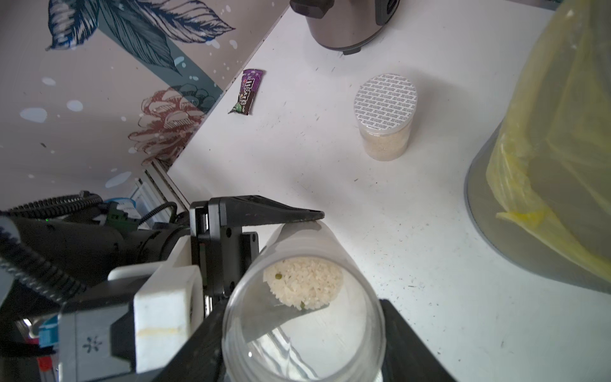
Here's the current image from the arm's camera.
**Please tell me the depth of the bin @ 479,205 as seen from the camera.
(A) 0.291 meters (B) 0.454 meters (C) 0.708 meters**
A

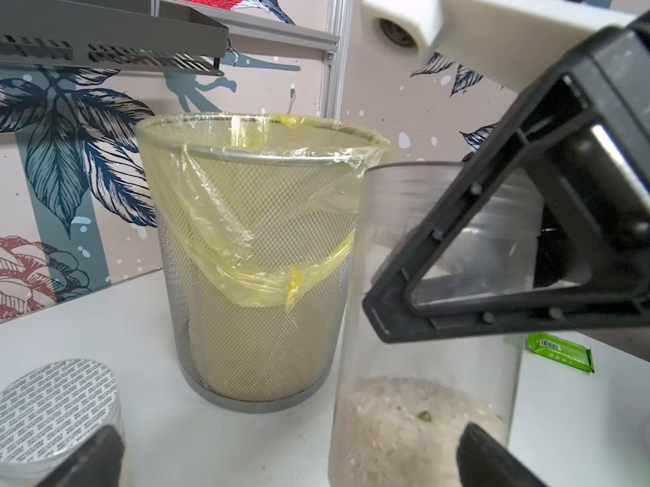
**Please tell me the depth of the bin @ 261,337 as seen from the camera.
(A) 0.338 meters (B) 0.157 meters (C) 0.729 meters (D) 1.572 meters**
A

